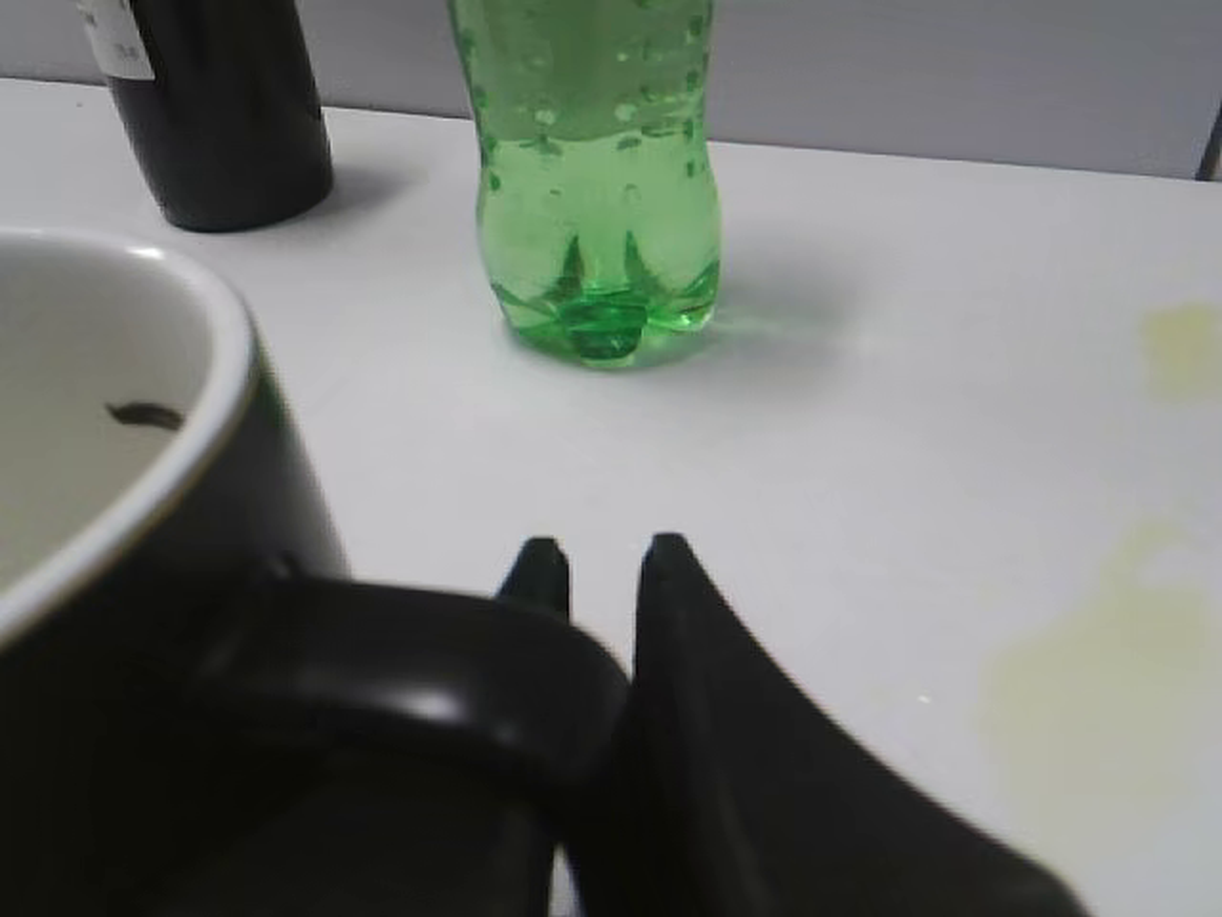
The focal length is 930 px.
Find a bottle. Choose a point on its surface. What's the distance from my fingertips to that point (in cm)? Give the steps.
Where the fingertips would meet: at (605, 620), depth ≈ 12.1 cm
Bottle: at (210, 77), depth ≈ 27.7 cm
Forward = object depth - fingertip depth = 27.7 - 12.1 = 15.6 cm
Right of the fingertips ≈ -11.7 cm
Down from the fingertips ≈ -12.7 cm
Total distance = √(forward² + right² + down²) = √(15.6² + (-11.7)² + (-12.7)²) = 23.3 cm
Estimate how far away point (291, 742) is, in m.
0.068
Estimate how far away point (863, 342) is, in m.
0.229
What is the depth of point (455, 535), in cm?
18.5
